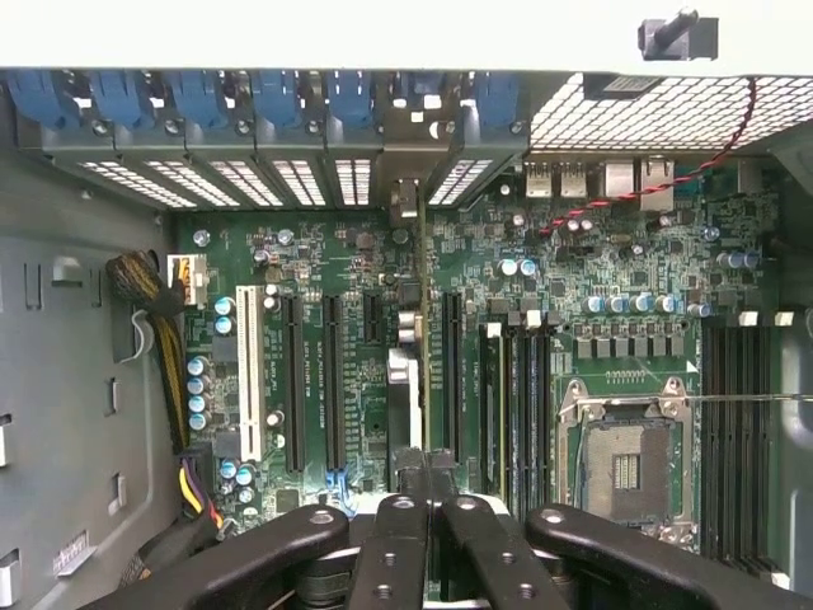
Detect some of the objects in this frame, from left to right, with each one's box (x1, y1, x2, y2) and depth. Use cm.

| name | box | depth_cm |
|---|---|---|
| blue plastic clip | [8, 70, 81, 130] | 13.0 |
| blue plastic clip | [89, 70, 155, 130] | 13.0 |
| black cable bundle | [105, 252, 189, 454] | 18.3 |
| blue plastic clip | [166, 70, 229, 128] | 13.1 |
| green motherboard | [177, 177, 777, 549] | 26.7 |
| blue silver capacitor | [187, 356, 210, 376] | 24.5 |
| blue silver capacitor | [188, 395, 208, 413] | 24.6 |
| blue silver capacitor | [213, 296, 236, 316] | 24.5 |
| blue silver capacitor | [215, 316, 235, 336] | 24.5 |
| blue silver capacitor | [220, 459, 238, 479] | 24.8 |
| blue silver capacitor | [235, 464, 255, 485] | 24.9 |
| white expansion slot | [236, 286, 265, 461] | 24.5 |
| blue plastic clip | [250, 70, 301, 128] | 13.1 |
| black memory slot | [281, 296, 305, 471] | 25.2 |
| black memory slot | [323, 295, 347, 471] | 25.3 |
| blue plastic clip | [326, 70, 372, 128] | 13.4 |
| black memory slot | [442, 292, 464, 461] | 25.6 |
| blue plastic clip | [474, 72, 520, 128] | 13.7 |
| blue silver capacitor | [520, 259, 537, 277] | 25.9 |
| blue silver capacitor | [607, 296, 629, 314] | 26.1 |

